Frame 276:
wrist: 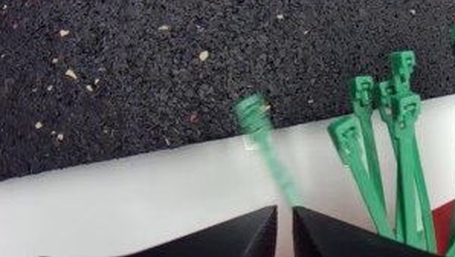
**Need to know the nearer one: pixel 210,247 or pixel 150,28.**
Of pixel 210,247 and pixel 150,28, nearest the camera position is pixel 210,247.

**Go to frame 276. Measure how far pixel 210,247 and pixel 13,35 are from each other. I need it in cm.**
From pixel 210,247 to pixel 13,35 it is 15.0 cm.

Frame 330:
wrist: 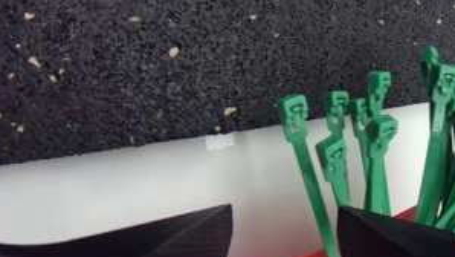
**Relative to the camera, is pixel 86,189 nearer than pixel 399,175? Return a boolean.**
true

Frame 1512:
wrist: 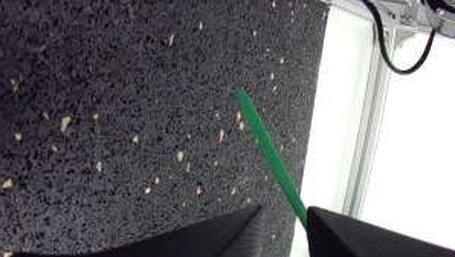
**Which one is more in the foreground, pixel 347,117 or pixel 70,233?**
When pixel 347,117 and pixel 70,233 are compared by distance to the camera, the closer is pixel 70,233.

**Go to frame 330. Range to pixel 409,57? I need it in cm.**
The range from the camera to pixel 409,57 is 20.0 cm.

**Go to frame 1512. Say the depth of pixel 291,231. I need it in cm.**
Measured from the camera, pixel 291,231 is 38.7 cm away.

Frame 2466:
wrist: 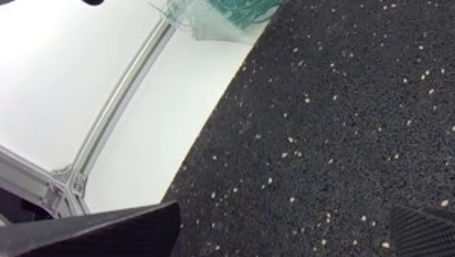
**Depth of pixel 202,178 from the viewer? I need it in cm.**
Pixel 202,178 lies at roughly 45.1 cm from the camera.

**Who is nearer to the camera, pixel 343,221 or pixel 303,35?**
Of pixel 343,221 and pixel 303,35, the camera is closer to pixel 343,221.

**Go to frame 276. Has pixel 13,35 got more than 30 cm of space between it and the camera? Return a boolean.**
false

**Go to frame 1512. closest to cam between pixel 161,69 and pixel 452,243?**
Checking pixel 161,69 against pixel 452,243, the one with less depth is pixel 161,69.

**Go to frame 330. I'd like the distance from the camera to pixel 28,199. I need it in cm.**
Judging by eye, pixel 28,199 is 14.5 cm from the camera.

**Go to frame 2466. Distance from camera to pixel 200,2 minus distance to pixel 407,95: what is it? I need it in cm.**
Subtracting the depth of pixel 407,95 from that of pixel 200,2 gives 17.3 cm.

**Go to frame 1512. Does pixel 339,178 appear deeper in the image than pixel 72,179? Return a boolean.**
true

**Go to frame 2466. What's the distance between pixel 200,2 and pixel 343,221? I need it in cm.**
The estimated distance from pixel 343,221 to pixel 200,2 is 35.0 cm.

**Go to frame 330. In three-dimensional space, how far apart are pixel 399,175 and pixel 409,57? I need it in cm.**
Pixel 399,175 and pixel 409,57 are 8.2 cm apart.

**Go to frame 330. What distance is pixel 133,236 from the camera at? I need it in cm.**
Pixel 133,236 lies at roughly 8.3 cm from the camera.

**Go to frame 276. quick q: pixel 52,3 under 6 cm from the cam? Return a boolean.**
false

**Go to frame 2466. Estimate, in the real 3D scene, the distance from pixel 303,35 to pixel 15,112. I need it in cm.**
The distance separating pixel 303,35 and pixel 15,112 is roughly 63.0 cm.

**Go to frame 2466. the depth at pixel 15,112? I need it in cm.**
The depth of pixel 15,112 is 67.8 cm.

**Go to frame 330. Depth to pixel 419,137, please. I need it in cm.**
The camera sees pixel 419,137 at a depth of 22.0 cm.

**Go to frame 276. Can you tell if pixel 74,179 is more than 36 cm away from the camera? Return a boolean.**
false

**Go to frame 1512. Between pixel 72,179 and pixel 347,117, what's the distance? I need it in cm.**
The straight-line distance between pixel 72,179 and pixel 347,117 is 50.5 cm.

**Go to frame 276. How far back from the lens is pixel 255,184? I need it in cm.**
The z-distance from the camera to pixel 255,184 is 17.7 cm.

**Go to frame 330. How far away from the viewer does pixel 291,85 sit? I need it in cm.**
Pixel 291,85 lies at roughly 17.4 cm from the camera.

